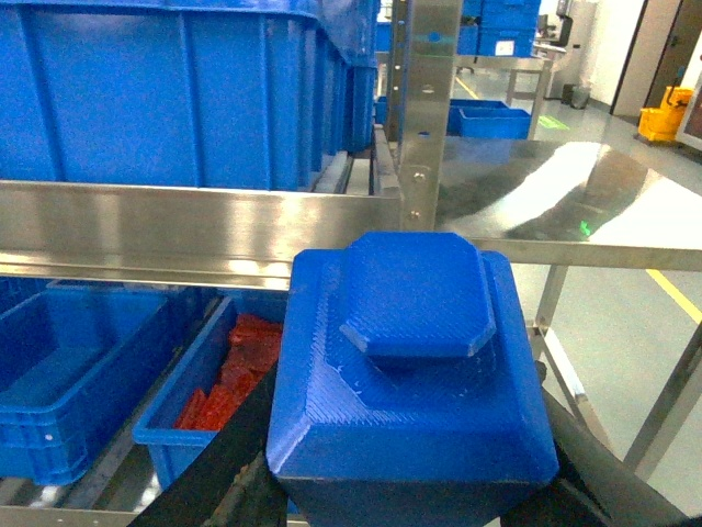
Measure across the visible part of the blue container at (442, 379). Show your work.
Actual size ≈ 4.0 cm
Opposite edges: (276, 379), (538, 379)
Size in pixels = 538 - 276 = 262 px
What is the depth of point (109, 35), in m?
0.36
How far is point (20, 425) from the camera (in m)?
0.69
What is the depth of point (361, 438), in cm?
6.2
